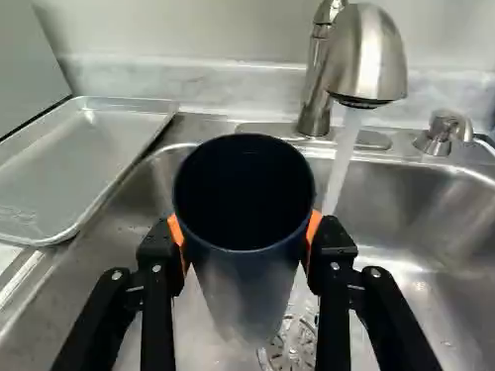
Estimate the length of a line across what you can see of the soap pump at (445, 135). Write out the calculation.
True size ≈ 7.1 cm
Edges: (432, 156), (460, 114)
Apparent size = √((460 - 432)² + (156 - 114)²) = 50 px
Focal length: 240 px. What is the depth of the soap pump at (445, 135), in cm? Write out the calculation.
Depth = focal length · true size / apparent size = 240 · 7.1 / 50 = 34.1 cm
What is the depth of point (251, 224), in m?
0.20
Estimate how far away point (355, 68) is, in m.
0.14
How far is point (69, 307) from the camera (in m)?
0.25
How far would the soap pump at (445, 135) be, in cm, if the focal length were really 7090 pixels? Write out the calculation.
Depth = focal length · true size / apparent size = 7090 · 7.1 / 50 = 1006.8 cm
